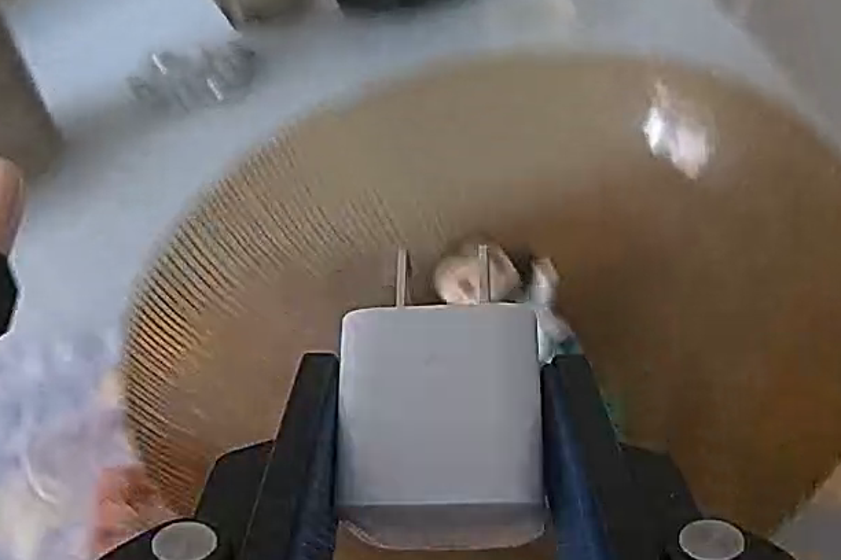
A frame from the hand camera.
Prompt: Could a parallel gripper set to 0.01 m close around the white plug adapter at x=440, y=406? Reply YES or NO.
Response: NO

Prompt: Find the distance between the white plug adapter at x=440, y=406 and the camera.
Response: 10.7 cm, roughly.

